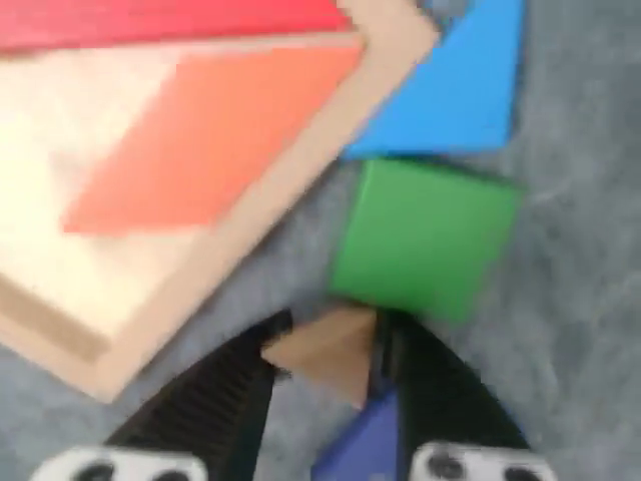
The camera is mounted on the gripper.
Checking the blue triangle located at (451, 84) against the small tan triangle located at (327, 351), the one with less depth is the blue triangle.
The distance from the camera to the green square located at (425, 234) is 4 in.
